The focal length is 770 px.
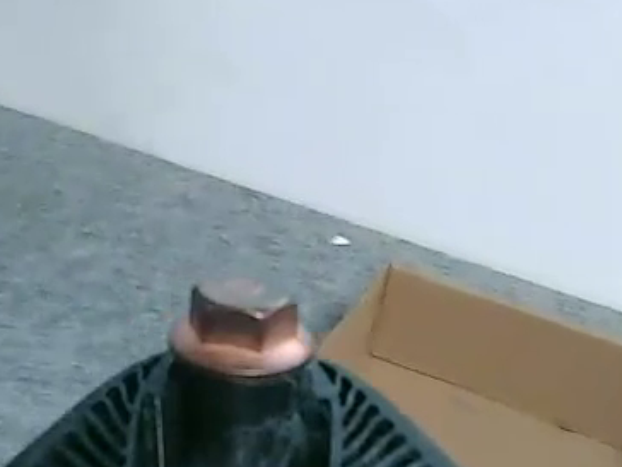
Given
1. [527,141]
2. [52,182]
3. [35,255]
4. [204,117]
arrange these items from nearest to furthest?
[35,255] < [527,141] < [52,182] < [204,117]

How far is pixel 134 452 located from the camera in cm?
9.8

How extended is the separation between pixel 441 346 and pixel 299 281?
10.3 centimetres

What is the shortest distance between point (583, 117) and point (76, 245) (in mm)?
293

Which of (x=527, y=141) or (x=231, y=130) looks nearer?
(x=527, y=141)

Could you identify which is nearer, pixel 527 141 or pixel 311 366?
pixel 311 366

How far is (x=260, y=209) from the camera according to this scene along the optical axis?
1.668 ft

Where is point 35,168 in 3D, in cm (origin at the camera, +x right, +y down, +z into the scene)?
(-18.4, -4.3, 50.8)

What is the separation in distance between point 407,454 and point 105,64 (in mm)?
501

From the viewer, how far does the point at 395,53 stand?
0.464 m

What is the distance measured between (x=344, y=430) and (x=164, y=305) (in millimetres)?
295

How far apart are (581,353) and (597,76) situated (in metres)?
0.168

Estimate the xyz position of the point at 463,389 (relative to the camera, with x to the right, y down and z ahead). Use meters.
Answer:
(0.071, 0.072, 0.363)

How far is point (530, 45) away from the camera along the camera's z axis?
17.00 inches

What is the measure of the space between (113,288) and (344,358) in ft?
0.445

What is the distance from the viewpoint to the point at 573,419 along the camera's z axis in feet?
1.139

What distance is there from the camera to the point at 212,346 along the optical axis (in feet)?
0.360

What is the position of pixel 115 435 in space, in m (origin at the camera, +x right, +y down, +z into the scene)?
(-0.026, 0.027, 0.101)

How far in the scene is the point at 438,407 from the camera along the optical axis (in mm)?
348

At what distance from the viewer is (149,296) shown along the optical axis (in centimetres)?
39.5

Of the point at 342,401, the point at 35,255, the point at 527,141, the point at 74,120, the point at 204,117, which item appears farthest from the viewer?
the point at 74,120

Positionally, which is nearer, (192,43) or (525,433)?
(525,433)

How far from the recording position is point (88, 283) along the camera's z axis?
1.302 feet
